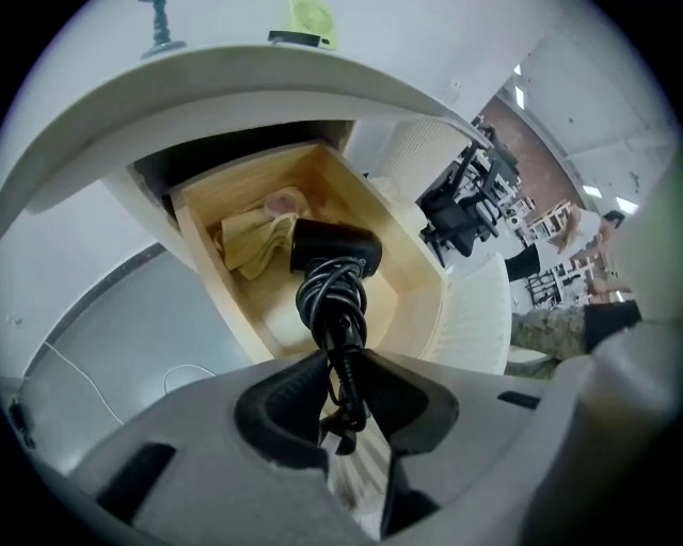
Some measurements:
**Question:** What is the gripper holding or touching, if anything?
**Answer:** A black hair dryer with its cord

**Question:** How far does the camera sit from the spot at pixel (359, 188)? Roughly is fine.
**Answer:** 9 in

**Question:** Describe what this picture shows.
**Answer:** A fisheye view from a gripper shows a black hair dryer with a coiled cord over an open wooden drawer that has a yellowish cloth in it, with a room and people off to the right.

**Question:** The spot at pixel (233, 328) — depth? Roughly is fine.
**Answer:** 4 in

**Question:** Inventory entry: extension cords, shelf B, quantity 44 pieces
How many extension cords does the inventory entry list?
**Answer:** The entry lists 44 pieces.

**Question:** Give the depth of the yellowish cloth at (256, 240) relative to the camera. Roughly is fine.
**Answer:** 9 in

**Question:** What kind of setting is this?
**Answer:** It is a bright indoor workspace with white furniture, black office chairs and ceiling lights.

